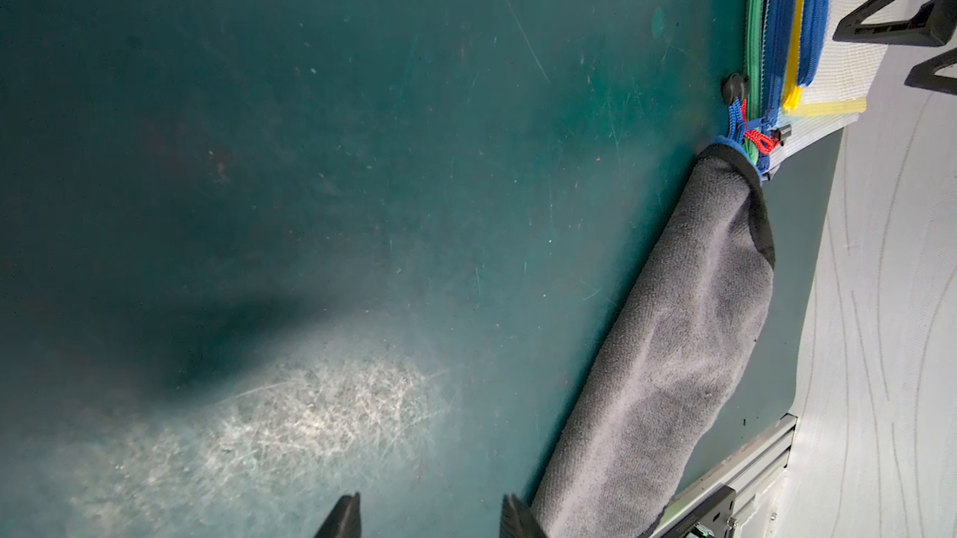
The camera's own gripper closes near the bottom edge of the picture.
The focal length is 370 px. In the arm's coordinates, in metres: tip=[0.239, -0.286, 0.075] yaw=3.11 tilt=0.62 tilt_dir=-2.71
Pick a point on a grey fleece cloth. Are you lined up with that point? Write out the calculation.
Grey fleece cloth: at (680, 340)
Where the gripper would land if lowered vertically: (350, 418)
Offset right in the image ≈ 0.228 m
Offset up in the image ≈ 0.000 m
Image right, in the arm's axes = (cos(yaw), sin(yaw)) = (cos(3.11), sin(3.11)) = (-1.000, 0.032)
Image up, in the arm's axes = (-sin(yaw), cos(yaw)) = (-0.032, -1.000)
Move = offset right × image right + offset up × image up = 0.228 × (-1.000, 0.032) + 0.000 × (-0.032, -1.000) = (-0.228, 0.007) m
Target = tip + move = (0.239, -0.286) + (-0.228, 0.007) = (0.011, -0.279) m
Distance to move = √((-0.228)² + 0.007²) = 0.228 m
Lined up (within 0.02 m)? 0.228 ≥ 0.02, so no
